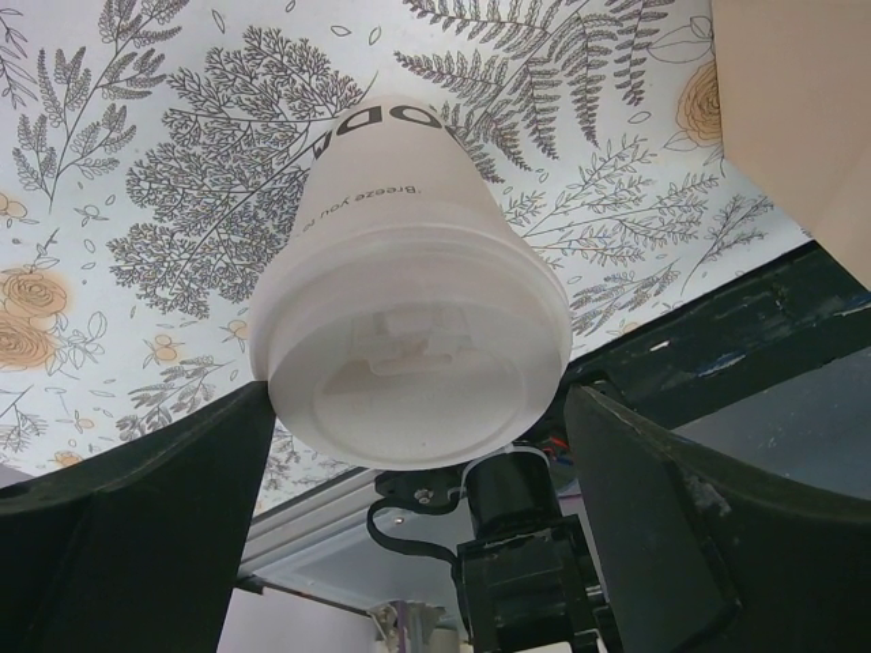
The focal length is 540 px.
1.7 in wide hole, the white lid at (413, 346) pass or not No.
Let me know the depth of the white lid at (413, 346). The white lid at (413, 346) sits about 12.8 cm away.
